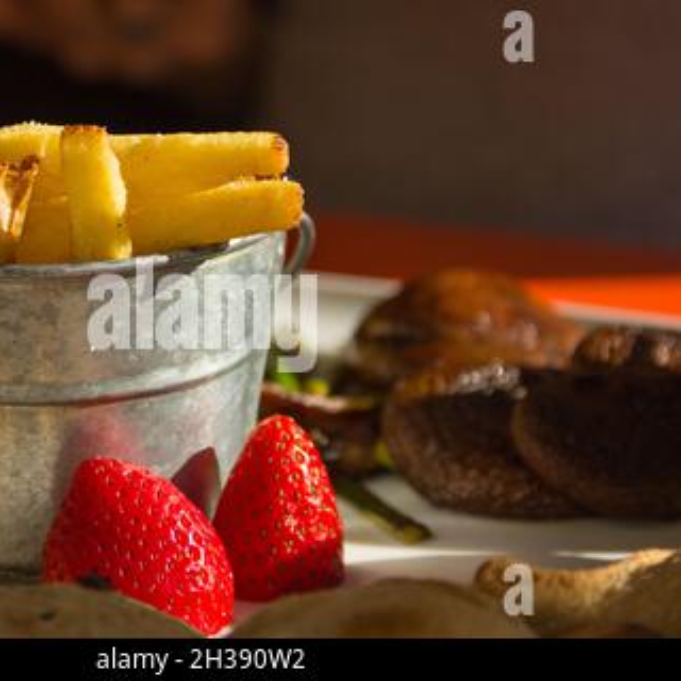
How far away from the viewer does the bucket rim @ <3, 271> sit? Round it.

That's 0.51m.

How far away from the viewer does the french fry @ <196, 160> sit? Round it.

That's 0.52m.

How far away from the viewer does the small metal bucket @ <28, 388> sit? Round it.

That's 0.52m.

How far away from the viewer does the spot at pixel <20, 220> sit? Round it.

That's 0.52m.

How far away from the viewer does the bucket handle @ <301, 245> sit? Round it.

That's 0.59m.

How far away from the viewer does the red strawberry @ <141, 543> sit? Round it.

That's 0.50m.

